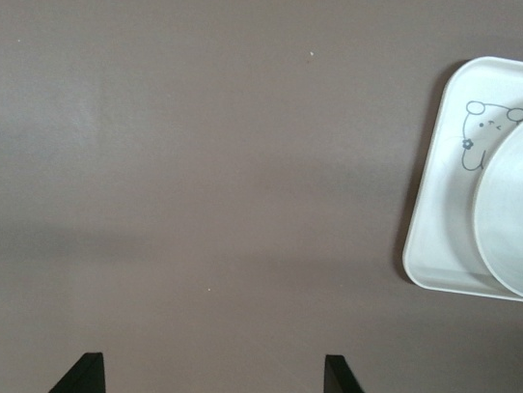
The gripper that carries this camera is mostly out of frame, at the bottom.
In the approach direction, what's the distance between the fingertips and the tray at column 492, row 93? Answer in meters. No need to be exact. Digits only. 0.20
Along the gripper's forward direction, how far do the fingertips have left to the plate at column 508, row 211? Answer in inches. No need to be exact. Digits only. 8
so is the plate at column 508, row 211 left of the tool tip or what no
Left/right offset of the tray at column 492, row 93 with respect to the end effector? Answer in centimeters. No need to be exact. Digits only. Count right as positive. 25
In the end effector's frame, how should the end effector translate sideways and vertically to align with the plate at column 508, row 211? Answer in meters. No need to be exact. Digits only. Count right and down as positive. [0.28, -0.07]
